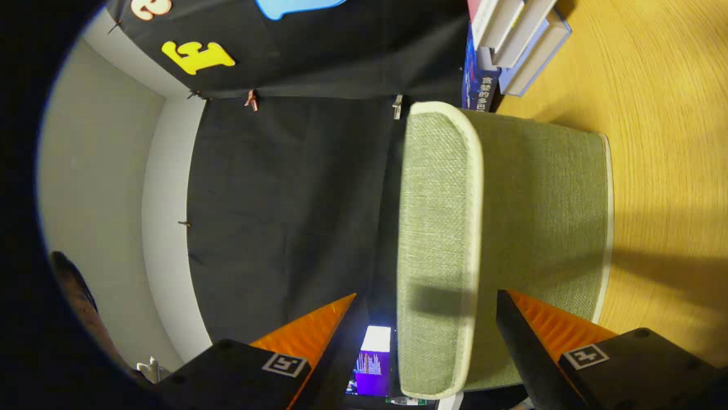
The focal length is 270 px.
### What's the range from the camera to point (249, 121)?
The estimated depth of point (249, 121) from the camera is 117.6 centimetres.

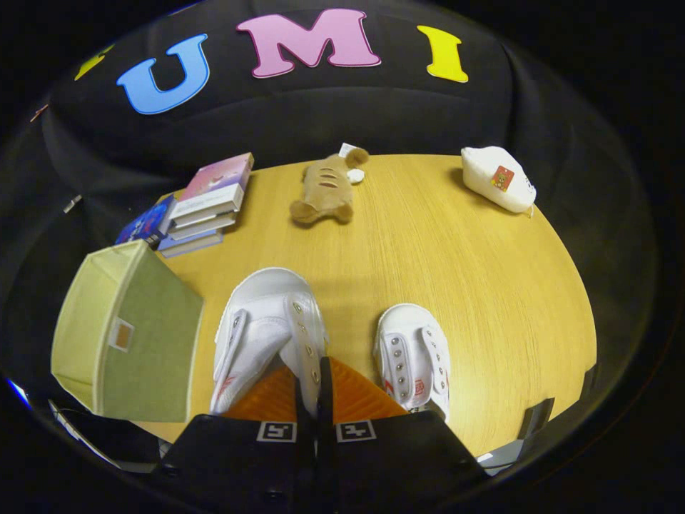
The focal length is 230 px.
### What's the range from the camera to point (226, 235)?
The estimated depth of point (226, 235) from the camera is 45.5 centimetres.

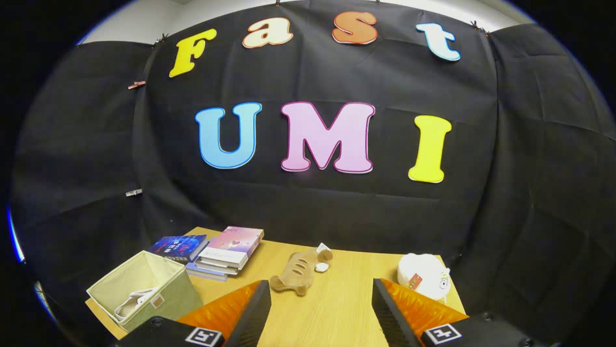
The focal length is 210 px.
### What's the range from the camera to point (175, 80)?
The estimated depth of point (175, 80) from the camera is 88.7 centimetres.

